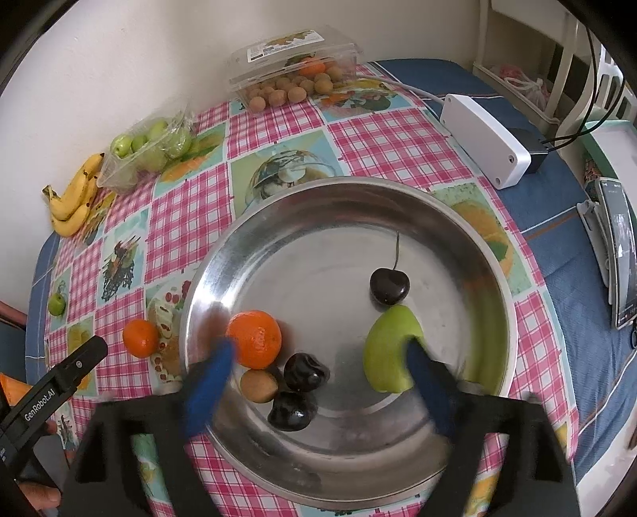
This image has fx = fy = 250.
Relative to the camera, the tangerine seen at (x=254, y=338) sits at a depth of 14.5 cm.
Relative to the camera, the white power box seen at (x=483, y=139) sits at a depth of 17.3 cm.
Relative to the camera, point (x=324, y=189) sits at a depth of 18.1 cm.
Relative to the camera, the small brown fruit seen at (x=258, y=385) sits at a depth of 14.9 cm.
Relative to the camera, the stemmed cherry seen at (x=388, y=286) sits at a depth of 15.6 cm.
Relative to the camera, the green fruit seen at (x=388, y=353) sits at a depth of 12.9 cm.
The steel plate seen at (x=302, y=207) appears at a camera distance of 18.8 cm.
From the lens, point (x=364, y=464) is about 12.8 cm away.
